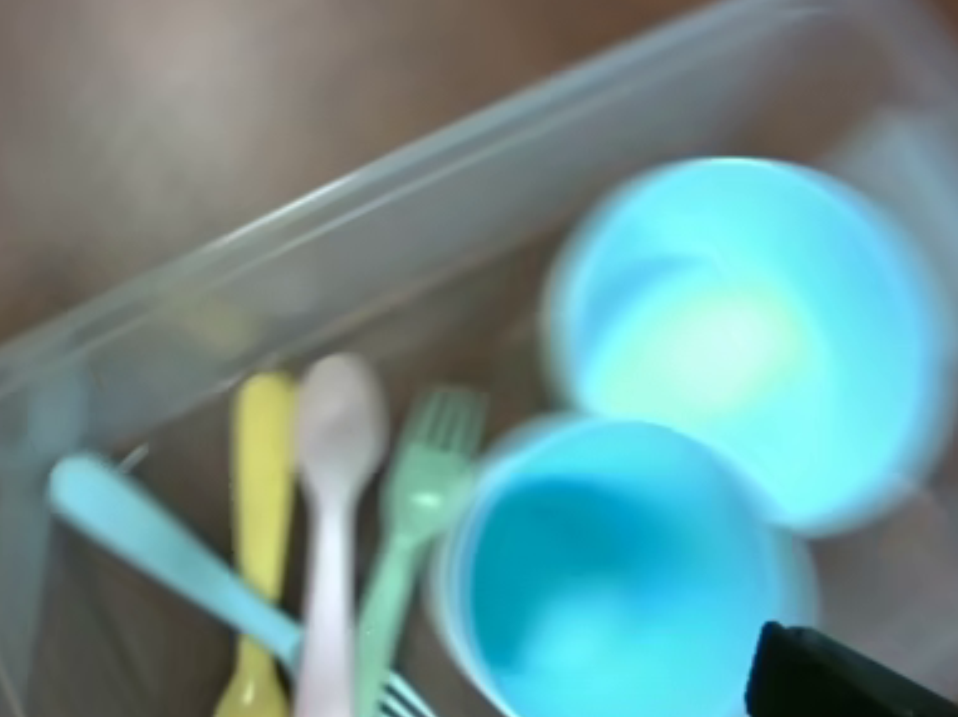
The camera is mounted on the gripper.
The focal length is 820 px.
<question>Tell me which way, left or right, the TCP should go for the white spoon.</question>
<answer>Left.</answer>
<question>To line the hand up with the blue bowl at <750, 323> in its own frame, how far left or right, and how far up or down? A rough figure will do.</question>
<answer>Right by 13 centimetres; down by 4 centimetres.</answer>
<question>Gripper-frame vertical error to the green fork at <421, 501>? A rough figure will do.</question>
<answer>Down by 10 centimetres.</answer>
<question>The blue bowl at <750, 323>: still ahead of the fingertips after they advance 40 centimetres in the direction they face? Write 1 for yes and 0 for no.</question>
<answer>0</answer>
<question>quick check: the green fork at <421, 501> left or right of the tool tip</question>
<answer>Right.</answer>
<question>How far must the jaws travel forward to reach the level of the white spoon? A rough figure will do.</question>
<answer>~19 centimetres.</answer>
